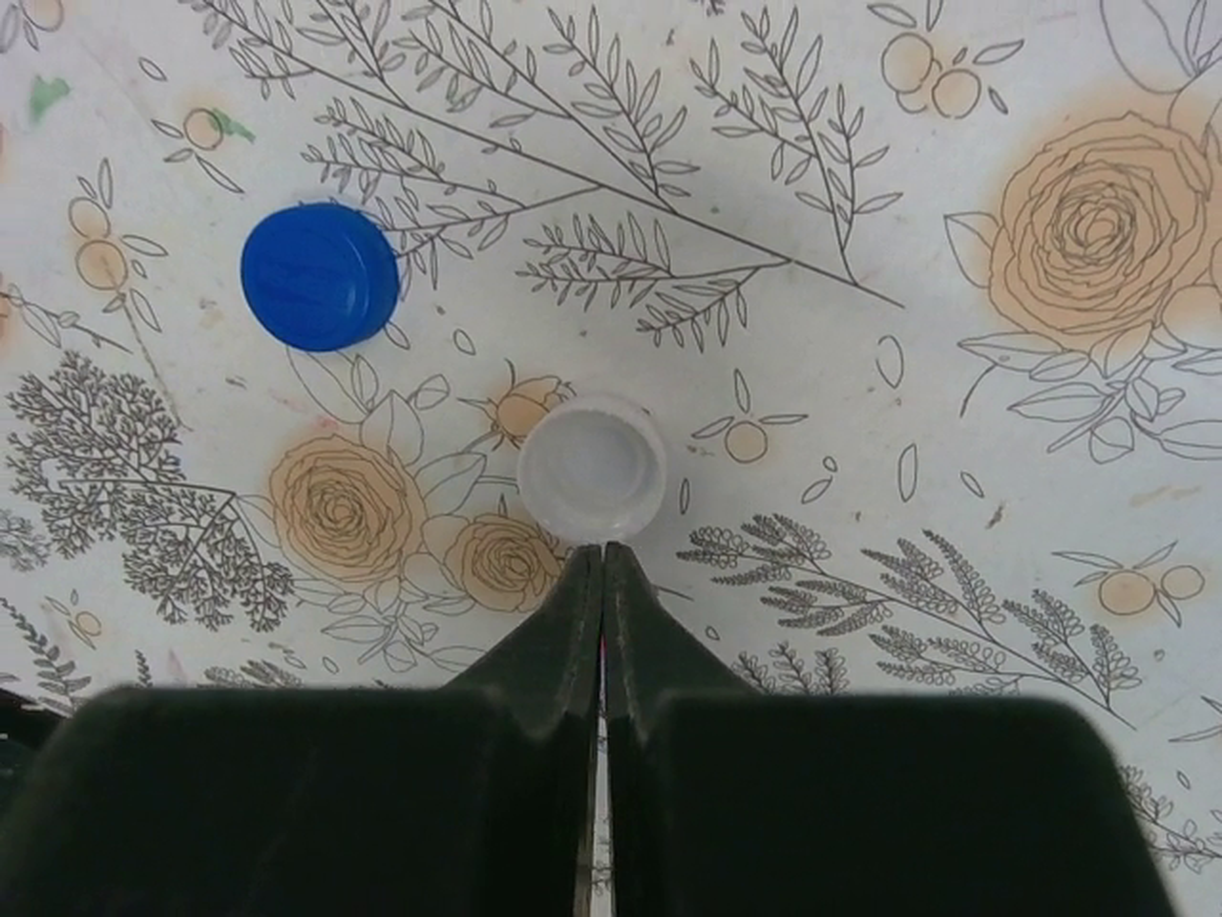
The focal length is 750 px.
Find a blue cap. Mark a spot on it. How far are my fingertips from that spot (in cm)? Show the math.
Where the fingertips would meet: pixel (604, 563), depth ≈ 14.9 cm
Blue cap: pixel (319, 272), depth ≈ 15.0 cm
Forward = object depth - fingertip depth = 15.0 - 14.9 = 0.1 cm
Right of the fingertips ≈ -5.7 cm
Down from the fingertips ≈ -5.8 cm
Straight-line distance = √(forward² + right² + down²) = √(0.1² + (-5.7)² + (-5.8)²) = 8.1 cm
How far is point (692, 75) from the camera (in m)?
0.139
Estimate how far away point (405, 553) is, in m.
0.185
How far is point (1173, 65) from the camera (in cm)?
12.8
